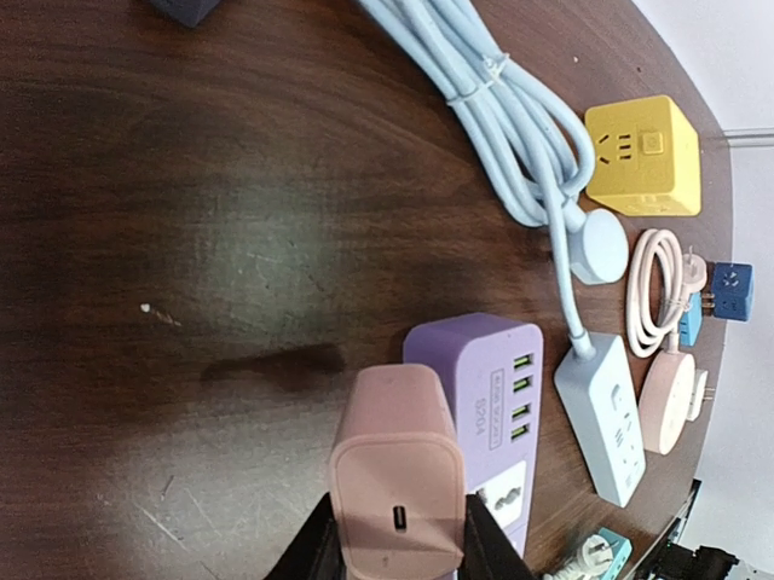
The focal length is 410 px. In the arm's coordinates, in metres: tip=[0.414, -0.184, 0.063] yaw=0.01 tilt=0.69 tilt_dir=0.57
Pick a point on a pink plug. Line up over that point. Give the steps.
Pink plug: pixel (399, 485)
Going straight down, the gripper lands at: (401, 513)
Offset right in the picture ≈ -0.010 m
Offset up in the picture ≈ 0.019 m
Picture right, in the arm's axes = (cos(yaw), sin(yaw)) = (cos(0.01), sin(0.01)) = (1.000, 0.010)
Picture up, in the arm's axes = (-sin(yaw), cos(yaw)) = (-0.010, 1.000)
Move = offset right · picture right + offset up · picture up = -0.010 · (1.000, 0.010) + 0.019 · (-0.010, 1.000) = (-0.010, 0.019) m
New position = tip + move = (0.414, -0.184) + (-0.010, 0.019) = (0.404, -0.165) m
Length of the move = √((-0.010)² + 0.019²) = 0.021 m
Lined up already (within 0.02 m)? 0.021 ≥ 0.02, so no
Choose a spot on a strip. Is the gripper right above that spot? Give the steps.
Strip: pixel (490, 412)
Going straight down, the gripper lands at: (401, 513)
Offset right in the picture ≈ 0.057 m
Offset up in the picture ≈ 0.008 m
Picture right, in the arm's axes = (cos(yaw), sin(yaw)) = (cos(0.01), sin(0.01)) = (1.000, 0.010)
Picture up, in the arm's axes = (-sin(yaw), cos(yaw)) = (-0.010, 1.000)
Move = offset right · picture right + offset up · picture up = 0.057 · (1.000, 0.010) + 0.008 · (-0.010, 1.000) = (0.057, 0.009) m
New position = tip + move = (0.414, -0.184) + (0.057, 0.009) = (0.471, -0.175) m
Length of the move = √(0.057² + 0.009²) = 0.058 m
Lined up (within 0.02 m)? 0.058 ≥ 0.02, so no
